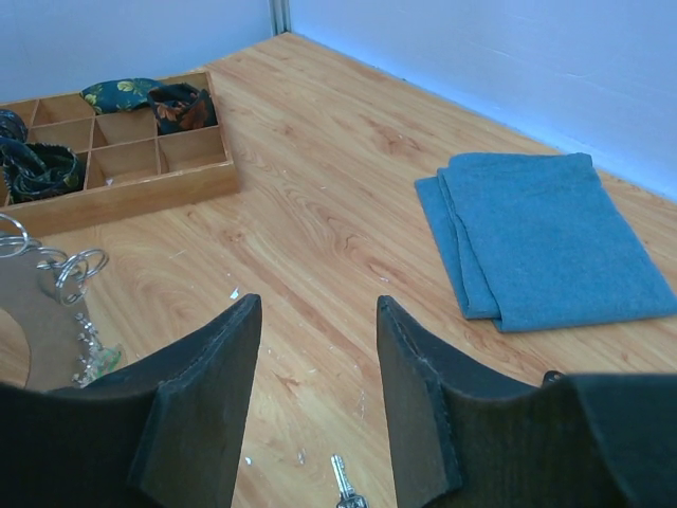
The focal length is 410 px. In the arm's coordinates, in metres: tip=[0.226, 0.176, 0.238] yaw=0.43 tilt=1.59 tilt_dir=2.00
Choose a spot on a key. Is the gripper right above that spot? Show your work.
Key: at (340, 468)
Where the gripper would land: (324, 470)
Error right in the picture ≈ 0.012 m
Error up in the picture ≈ 0.001 m
Picture right, in the arm's axes = (cos(yaw), sin(yaw)) = (cos(0.43), sin(0.43)) = (0.909, 0.417)
Picture up, in the arm's axes = (-sin(yaw), cos(yaw)) = (-0.417, 0.909)
Move = error right * picture right + error up * picture up = 0.012 * (0.909, 0.417) + 0.001 * (-0.417, 0.909) = (0.010, 0.006) m
Target = tip + move = (0.226, 0.176) + (0.010, 0.006) = (0.236, 0.182) m
Length of the move = sqrt(0.010^2 + 0.006^2) = 0.012 m
Lined up (within 0.02 m)? 0.012 < 0.02, so yes
